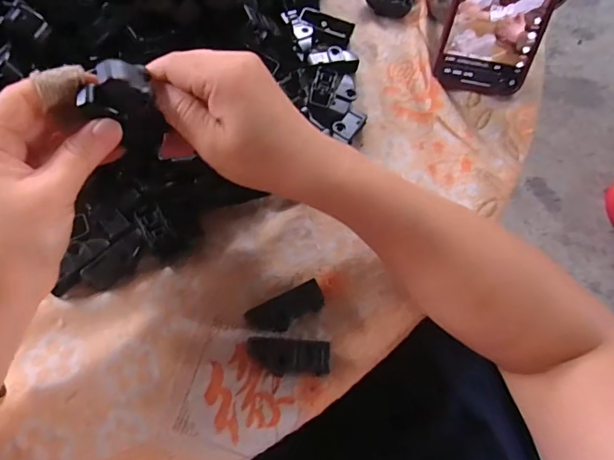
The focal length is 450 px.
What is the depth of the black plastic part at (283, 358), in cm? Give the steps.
Edge pixels: (248, 355), (330, 358)
Real span ≈ 5.0 cm
Span in the image = √((330 - 248)² + (358 - 355)²) = 82 px
Distance = focal length × real span / span in the image = 450 × 5.0 / 82 = 27.4 cm
